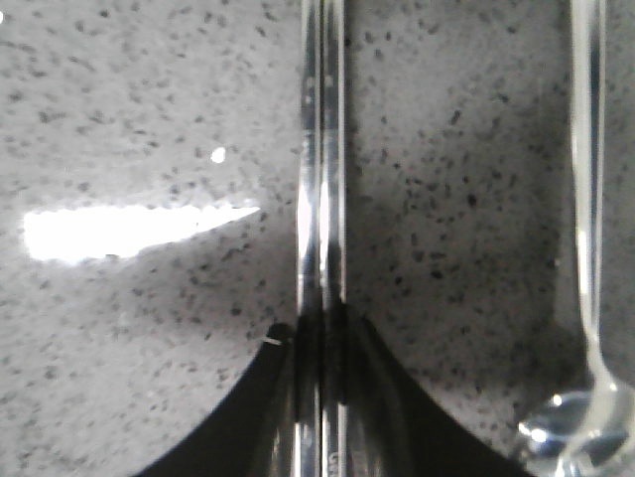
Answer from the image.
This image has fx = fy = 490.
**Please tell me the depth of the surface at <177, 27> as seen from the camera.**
approximately 11.0 centimeters

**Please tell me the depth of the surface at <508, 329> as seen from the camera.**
approximately 12.9 centimeters

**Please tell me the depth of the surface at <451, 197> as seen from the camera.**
approximately 12.0 centimeters

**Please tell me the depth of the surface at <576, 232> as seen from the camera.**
approximately 12.1 centimeters

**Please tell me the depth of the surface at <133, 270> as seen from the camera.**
approximately 12.6 centimeters

